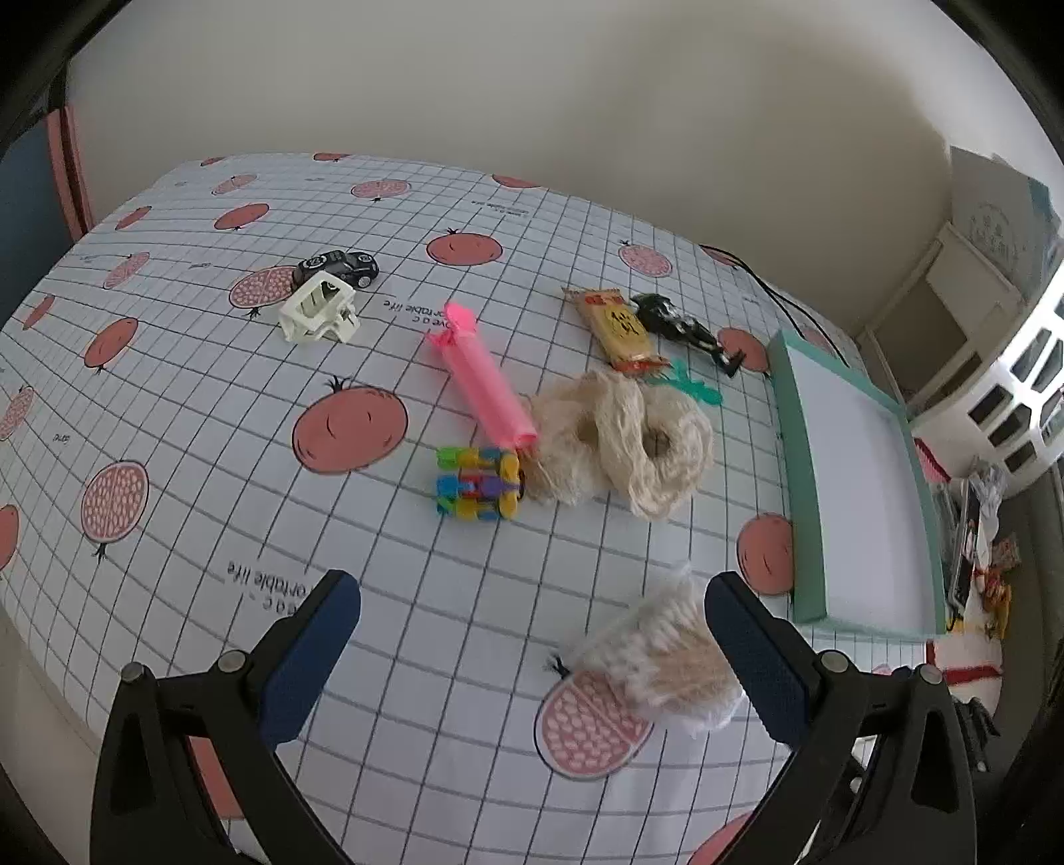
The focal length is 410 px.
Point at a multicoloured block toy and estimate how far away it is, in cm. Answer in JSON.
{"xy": [482, 484], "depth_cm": 19.1}
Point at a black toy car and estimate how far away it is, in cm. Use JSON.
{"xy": [356, 268], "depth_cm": 27.8}
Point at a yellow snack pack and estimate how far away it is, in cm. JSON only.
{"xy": [615, 325], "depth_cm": 28.9}
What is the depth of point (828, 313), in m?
0.55
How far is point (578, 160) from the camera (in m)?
0.48
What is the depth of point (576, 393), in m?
0.25
